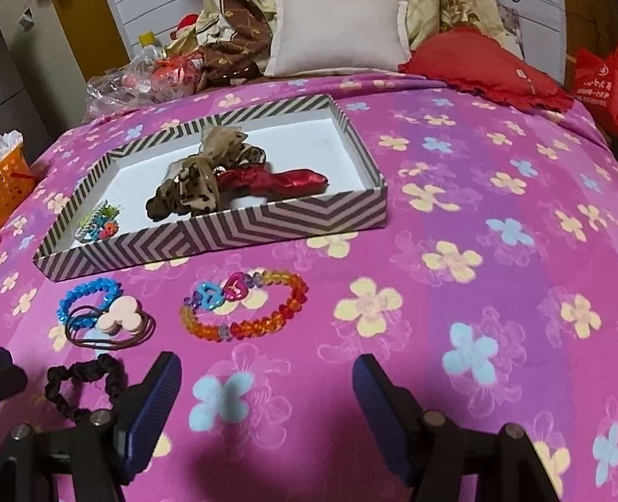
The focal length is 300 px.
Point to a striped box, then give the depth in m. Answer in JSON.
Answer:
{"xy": [229, 234], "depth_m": 0.210}

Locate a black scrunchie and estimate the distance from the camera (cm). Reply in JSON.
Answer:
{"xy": [85, 385], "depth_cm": 14.7}

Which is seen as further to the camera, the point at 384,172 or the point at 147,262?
the point at 384,172

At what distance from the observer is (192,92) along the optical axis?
763 mm

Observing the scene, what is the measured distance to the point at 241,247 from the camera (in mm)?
224

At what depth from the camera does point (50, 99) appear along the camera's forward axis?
3.548ft

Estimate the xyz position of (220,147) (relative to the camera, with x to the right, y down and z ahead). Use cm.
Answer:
(-7.5, -9.3, 24.5)

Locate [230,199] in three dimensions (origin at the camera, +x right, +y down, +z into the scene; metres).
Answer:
(-0.072, -0.048, 0.266)

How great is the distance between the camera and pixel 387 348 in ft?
0.512

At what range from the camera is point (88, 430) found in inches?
2.09

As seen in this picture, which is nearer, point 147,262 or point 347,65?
point 147,262

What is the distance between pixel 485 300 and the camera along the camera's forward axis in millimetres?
169

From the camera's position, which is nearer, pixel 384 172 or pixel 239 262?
pixel 239 262

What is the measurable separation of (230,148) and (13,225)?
0.460 metres

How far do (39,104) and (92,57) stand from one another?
623mm

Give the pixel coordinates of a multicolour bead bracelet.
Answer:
(244, 305)

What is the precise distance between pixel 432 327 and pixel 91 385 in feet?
0.743

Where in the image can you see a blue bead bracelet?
(88, 289)

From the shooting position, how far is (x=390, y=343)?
158mm

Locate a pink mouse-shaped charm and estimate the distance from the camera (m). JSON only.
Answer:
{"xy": [122, 319], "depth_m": 0.176}

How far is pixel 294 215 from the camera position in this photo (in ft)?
0.666

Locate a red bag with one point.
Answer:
[605, 88]

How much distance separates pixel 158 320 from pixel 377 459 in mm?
164
